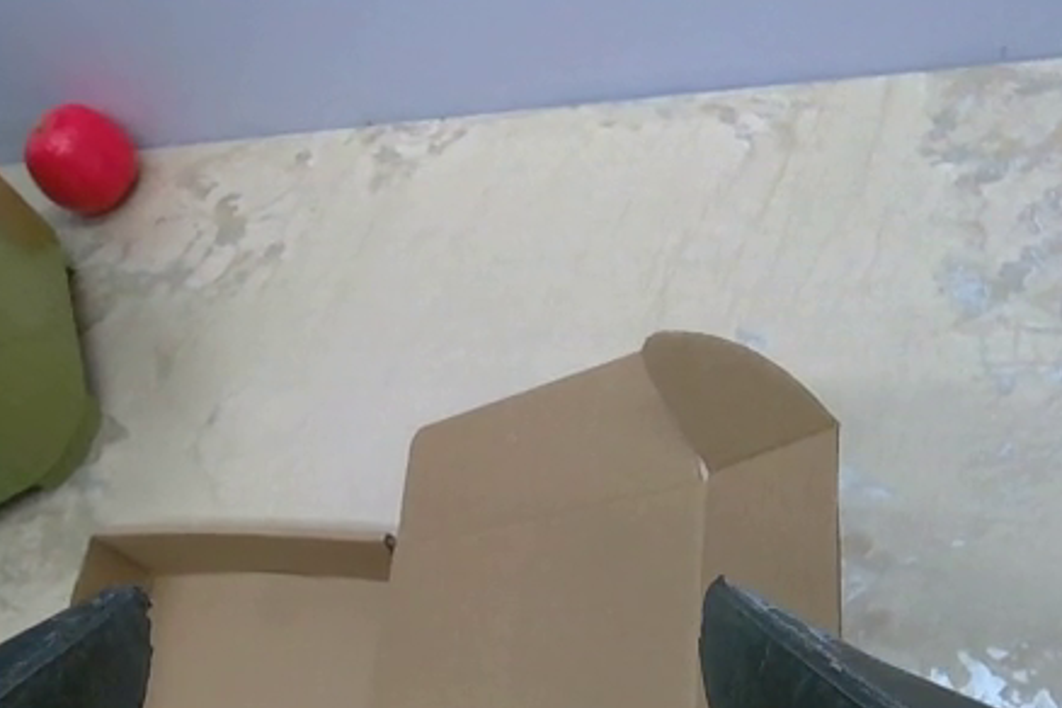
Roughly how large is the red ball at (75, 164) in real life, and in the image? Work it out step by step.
True size ≈ 7.4 cm
Endpoints: (46, 194), (116, 124)
Size in pixels = sqrt((116 - 46)^2 + (194 - 124)^2) = 99 px
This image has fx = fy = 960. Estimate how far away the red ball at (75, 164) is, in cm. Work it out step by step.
Depth = focal length * true size / size in pixels = 960 * 7.4 / 99 = 71.8 cm
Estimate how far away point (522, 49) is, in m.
0.592
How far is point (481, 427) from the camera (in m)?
0.440
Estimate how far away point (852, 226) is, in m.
0.520
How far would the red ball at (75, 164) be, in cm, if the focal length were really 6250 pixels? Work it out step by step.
Depth = focal length * true size / size in pixels = 6250 * 7.4 / 99 = 467.2 cm
